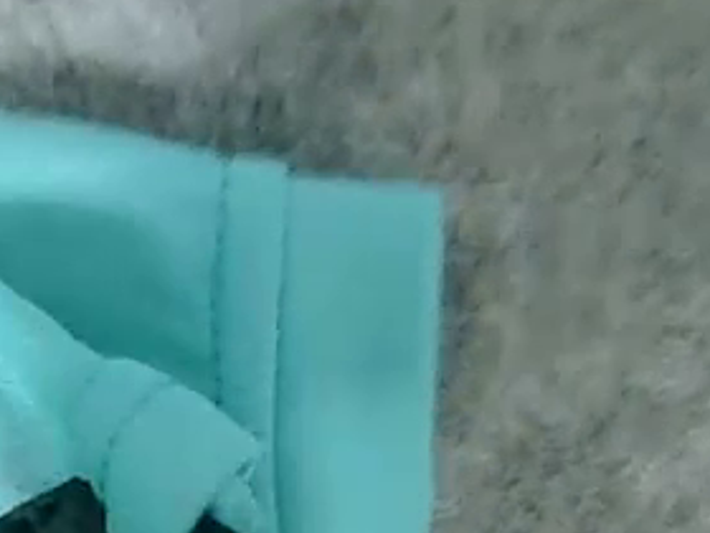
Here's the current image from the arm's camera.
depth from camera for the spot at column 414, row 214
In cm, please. 15.2 cm
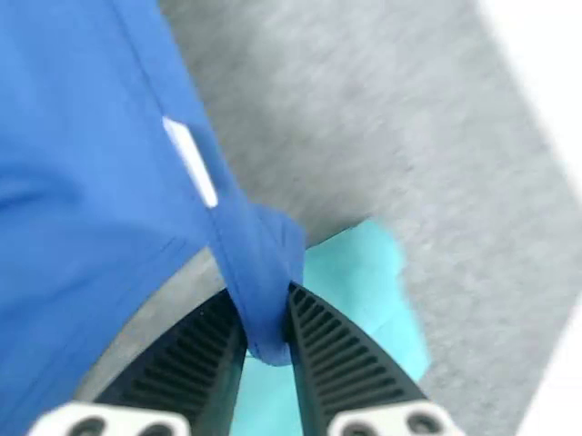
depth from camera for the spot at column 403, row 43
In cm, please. 30.3 cm
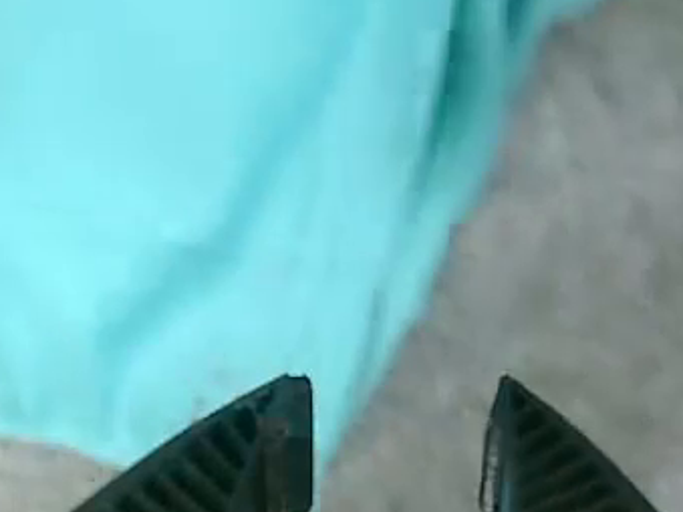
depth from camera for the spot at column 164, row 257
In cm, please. 20.9 cm
